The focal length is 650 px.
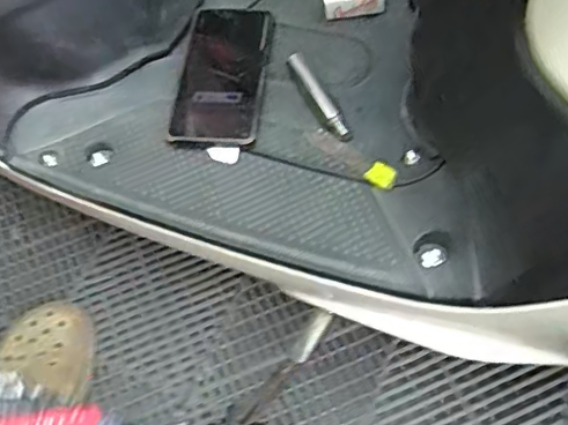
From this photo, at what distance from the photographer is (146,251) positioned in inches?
35.82

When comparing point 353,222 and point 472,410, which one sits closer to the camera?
point 353,222

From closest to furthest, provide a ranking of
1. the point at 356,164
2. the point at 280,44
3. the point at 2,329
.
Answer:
the point at 356,164
the point at 280,44
the point at 2,329

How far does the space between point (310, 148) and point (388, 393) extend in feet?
1.17

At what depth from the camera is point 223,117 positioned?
1.948 feet

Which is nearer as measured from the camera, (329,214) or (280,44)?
(329,214)

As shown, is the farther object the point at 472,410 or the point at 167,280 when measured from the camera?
the point at 167,280

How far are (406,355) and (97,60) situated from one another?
19.55 inches

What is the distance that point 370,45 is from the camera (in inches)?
25.40

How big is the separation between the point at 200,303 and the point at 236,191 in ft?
1.13

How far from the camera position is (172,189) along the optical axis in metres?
0.57

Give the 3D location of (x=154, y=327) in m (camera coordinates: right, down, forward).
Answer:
(-0.171, 0.152, 0.855)

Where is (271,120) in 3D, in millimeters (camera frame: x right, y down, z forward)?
(-12, -85, 599)

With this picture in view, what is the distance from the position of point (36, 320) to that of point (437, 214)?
0.54 metres

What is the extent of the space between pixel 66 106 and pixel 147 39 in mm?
105

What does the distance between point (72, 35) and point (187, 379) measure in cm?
43.3

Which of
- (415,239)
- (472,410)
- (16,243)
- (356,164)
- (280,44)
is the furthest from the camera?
(16,243)

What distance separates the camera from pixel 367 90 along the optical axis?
605 mm

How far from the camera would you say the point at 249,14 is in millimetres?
675

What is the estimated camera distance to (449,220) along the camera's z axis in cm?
48.4

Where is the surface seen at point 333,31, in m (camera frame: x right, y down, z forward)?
(0.051, -0.186, 0.664)

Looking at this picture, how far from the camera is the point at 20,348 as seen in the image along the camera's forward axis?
78.5cm

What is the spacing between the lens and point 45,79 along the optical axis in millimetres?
597
